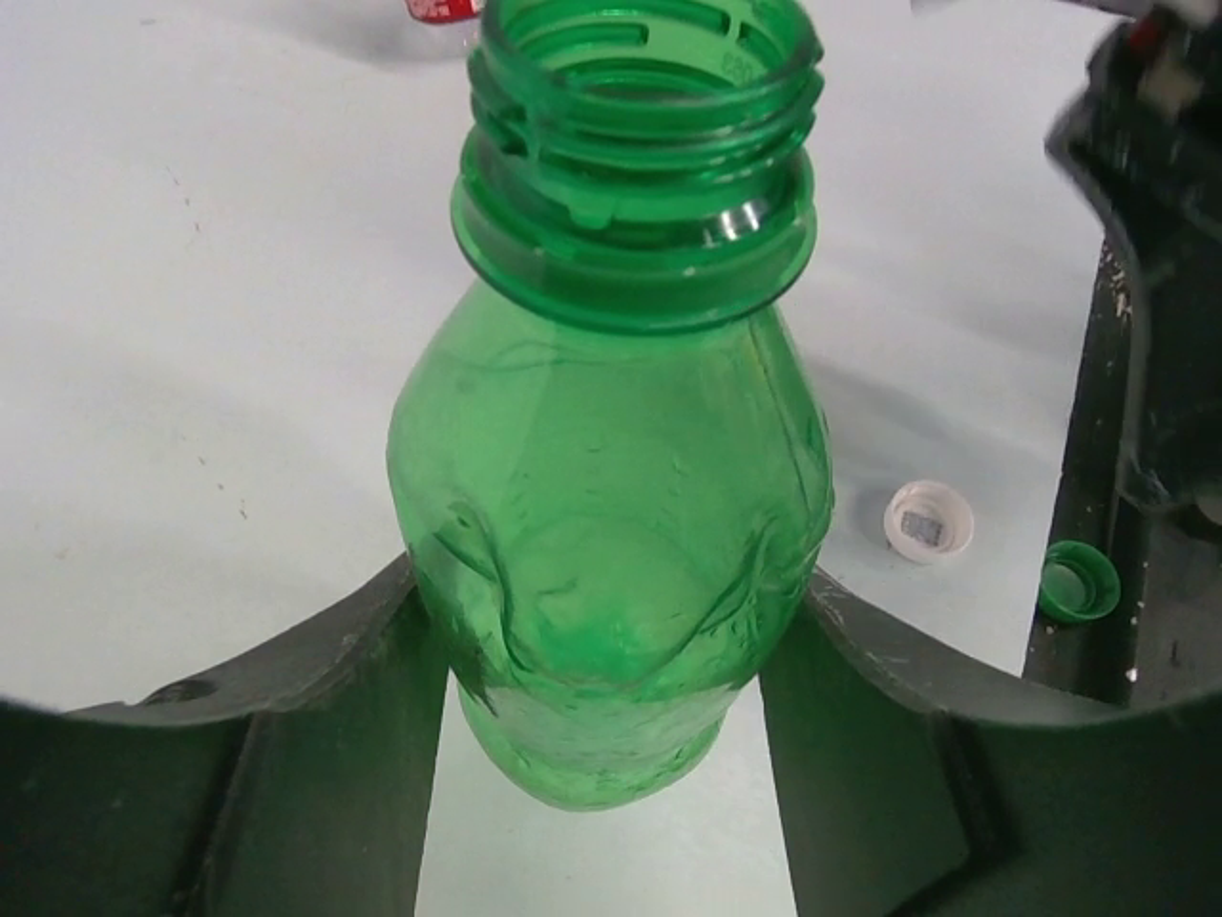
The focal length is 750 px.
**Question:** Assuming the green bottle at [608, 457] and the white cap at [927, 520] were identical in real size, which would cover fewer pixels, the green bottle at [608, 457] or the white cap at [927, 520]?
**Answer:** The white cap.

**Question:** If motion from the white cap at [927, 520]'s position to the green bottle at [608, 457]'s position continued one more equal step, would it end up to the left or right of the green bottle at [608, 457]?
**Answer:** Left.

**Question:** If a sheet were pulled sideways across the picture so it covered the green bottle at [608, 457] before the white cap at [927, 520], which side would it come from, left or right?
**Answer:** Left.

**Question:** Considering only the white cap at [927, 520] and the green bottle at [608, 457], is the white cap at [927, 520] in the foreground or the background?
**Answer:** The background.

